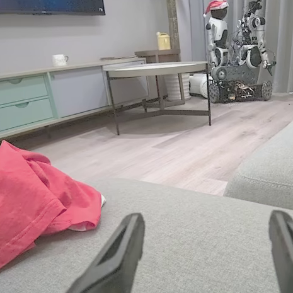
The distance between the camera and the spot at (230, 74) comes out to 341 cm.
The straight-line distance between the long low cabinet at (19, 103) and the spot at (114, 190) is 191 cm.
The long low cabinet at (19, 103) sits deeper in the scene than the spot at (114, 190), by 171 cm.
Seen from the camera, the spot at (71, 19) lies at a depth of 288 cm.
